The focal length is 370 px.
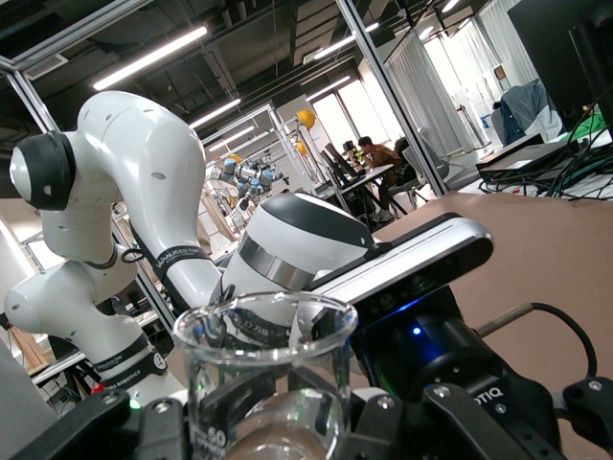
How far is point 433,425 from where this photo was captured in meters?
0.099

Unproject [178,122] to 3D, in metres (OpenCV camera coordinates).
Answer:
(-0.160, -0.135, 0.454)

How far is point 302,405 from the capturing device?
0.094m

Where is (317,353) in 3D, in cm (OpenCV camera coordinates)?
(0.2, 3.2, 9.7)

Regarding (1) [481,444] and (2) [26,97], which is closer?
(1) [481,444]

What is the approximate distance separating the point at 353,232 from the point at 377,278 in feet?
0.256

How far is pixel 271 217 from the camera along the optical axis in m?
0.314

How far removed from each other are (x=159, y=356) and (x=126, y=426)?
77.9 centimetres

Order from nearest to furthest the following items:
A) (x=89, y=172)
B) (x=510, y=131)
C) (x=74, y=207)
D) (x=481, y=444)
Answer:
(x=481, y=444) < (x=89, y=172) < (x=74, y=207) < (x=510, y=131)

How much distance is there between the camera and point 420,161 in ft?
4.608

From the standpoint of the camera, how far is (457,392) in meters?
0.102

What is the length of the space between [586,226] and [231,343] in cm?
75.3

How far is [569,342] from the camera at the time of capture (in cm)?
43.6

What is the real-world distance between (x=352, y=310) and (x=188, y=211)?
34.8 centimetres

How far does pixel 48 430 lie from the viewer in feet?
0.292

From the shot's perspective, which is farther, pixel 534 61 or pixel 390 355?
pixel 534 61

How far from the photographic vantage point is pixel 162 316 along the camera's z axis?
4.808ft
